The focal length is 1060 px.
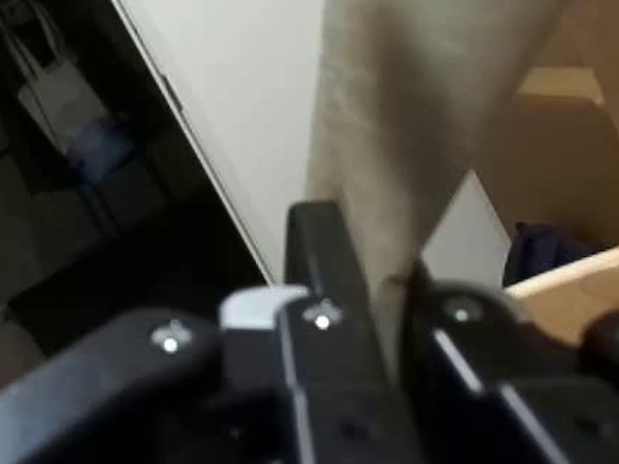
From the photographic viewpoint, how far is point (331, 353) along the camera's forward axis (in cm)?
12.3

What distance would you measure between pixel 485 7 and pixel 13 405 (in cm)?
8.1

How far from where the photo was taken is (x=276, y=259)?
2.74m

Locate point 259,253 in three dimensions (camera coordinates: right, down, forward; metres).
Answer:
(-0.132, 0.055, 2.731)

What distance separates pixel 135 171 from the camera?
4.60m

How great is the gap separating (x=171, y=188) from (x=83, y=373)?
4.56 m

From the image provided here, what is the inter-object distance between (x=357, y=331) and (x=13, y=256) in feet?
18.02

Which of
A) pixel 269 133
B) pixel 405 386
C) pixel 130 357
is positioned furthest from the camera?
pixel 269 133

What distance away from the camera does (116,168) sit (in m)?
4.04

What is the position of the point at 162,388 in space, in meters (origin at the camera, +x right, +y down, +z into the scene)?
(-0.016, 0.017, 0.113)

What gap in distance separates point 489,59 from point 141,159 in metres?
4.38

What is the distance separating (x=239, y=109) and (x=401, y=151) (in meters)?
2.53

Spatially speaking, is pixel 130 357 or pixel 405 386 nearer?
pixel 130 357

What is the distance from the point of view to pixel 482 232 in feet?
9.26

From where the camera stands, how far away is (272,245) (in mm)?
2734

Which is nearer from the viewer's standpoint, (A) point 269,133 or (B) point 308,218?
(B) point 308,218

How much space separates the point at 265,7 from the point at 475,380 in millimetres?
2587

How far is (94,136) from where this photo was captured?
13.105 ft

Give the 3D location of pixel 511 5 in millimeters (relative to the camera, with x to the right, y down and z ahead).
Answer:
(26, -30, 144)

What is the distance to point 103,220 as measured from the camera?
469.7 cm

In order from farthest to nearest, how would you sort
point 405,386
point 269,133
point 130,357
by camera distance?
point 269,133 → point 405,386 → point 130,357

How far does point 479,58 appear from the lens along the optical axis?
0.15m
